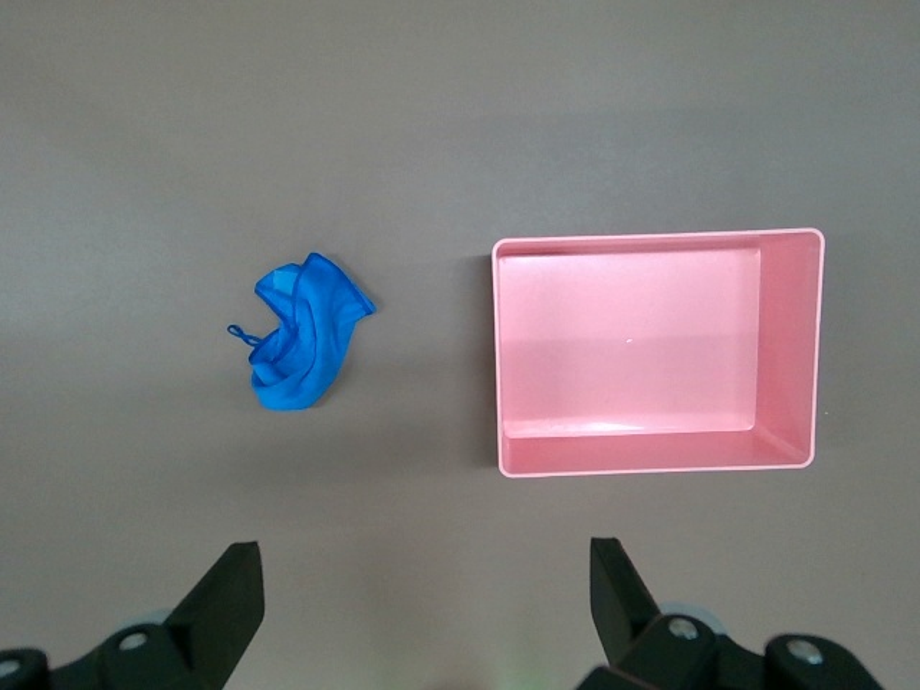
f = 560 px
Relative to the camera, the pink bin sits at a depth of 644mm.
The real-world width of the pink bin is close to 330mm.
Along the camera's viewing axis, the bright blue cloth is 621mm out.
